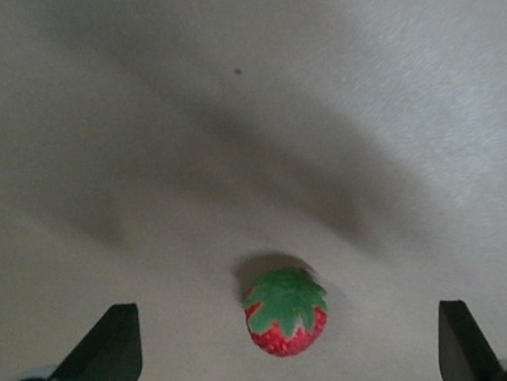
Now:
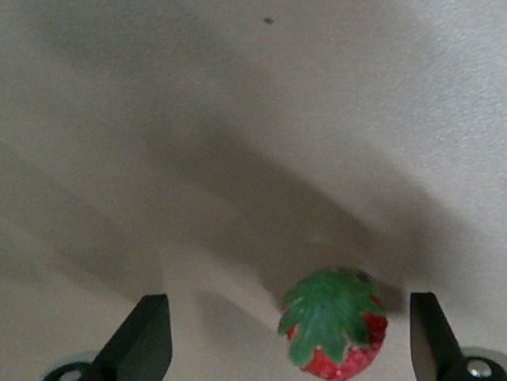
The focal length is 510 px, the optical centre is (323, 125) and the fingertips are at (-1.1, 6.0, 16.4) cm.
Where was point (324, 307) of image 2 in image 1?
[278, 296]
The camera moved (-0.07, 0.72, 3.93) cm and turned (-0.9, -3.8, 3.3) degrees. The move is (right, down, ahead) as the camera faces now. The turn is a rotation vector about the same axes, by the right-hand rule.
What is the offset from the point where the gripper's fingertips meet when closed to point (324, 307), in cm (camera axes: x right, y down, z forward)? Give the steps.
Match in image 1: (278, 296)
Lens distortion: small
Corrected for the turn = (278, 296) rotated by (0.9, 3.8, -3.3) degrees = (322, 288)
Disparity in y = 288 - 307 = -19 px
Pixels from centre = 288 - 125 = 163 px
Depth = (focal length × move down - pixels from centre × move ahead) / disparity = (510 × 0.72 - 163 × 3.93) / (-19) = (367.2 - 640.59) / (-19) = -273.39 / (-19) = 14.4 cm
Right of the camera = (x - centre x) × depth / focal length = (324 - 323) × 14.4 / 510 = 0.0 cm
Down from the camera = (y - centre y) × depth / focal length = (307 - 125) × 14.4 / 510 = 5.1 cm
From the fingertips = (right, down, depth) - fingertips = (0.0, 5.1, 14.4) - (-1.1, 6.0, 16.4) = (1.1, -0.9, -2.0) cm
Between the fingers? maybe
